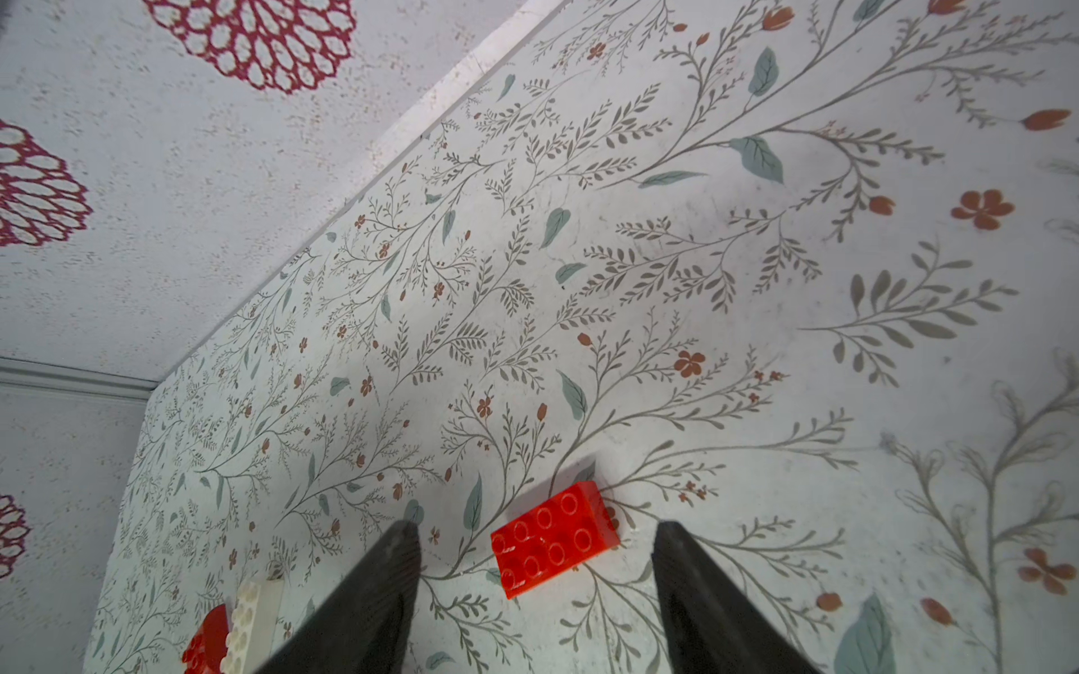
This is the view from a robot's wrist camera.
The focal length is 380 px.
Q1. what length is the red oblong brick at x=554, y=546
In centimeters, please. Format: JSON
A1. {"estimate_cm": 6.6}

Q2. between the red oblong brick at x=554, y=546 and the cream-white brick at x=250, y=623 which is further from camera
Format: JSON
A2. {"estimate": "cream-white brick"}

